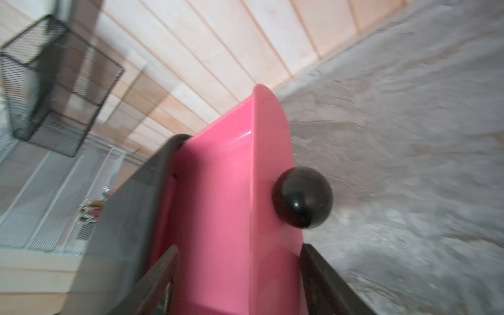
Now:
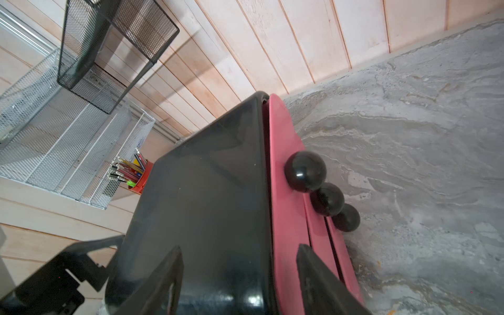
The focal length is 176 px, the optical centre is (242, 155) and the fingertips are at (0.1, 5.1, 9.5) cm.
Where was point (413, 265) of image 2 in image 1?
[344, 259]
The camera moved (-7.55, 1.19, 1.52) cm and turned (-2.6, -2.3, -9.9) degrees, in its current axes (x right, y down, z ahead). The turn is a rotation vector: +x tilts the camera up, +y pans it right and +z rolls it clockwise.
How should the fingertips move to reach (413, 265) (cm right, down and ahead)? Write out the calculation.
Same point in image 1: (344, 259)
Lens distortion: small
With the camera's turn undone = (344, 259) rotated by (2.6, 2.3, 9.9) degrees = (332, 267)
Disparity in x = 332 - 413 = -81 px
Pixels from centre = 332 - 242 = 90 px
Depth = (focal length * move right - pixels from centre * move ahead) / disparity = (176 * (-7.55) - 90 * 1.52) / (-81) = (-1328.8 - 136.8) / (-81) = -1465.6 / (-81) = 18.1 cm
Right of the camera: about 17.7 cm
Down from the camera: about 10.6 cm
From the fingertips = (right, down, depth) - fingertips = (17.7, 10.6, 18.1) - (0.1, 5.1, 9.5) = (17.6, 5.5, 8.6) cm
Between the fingers? no
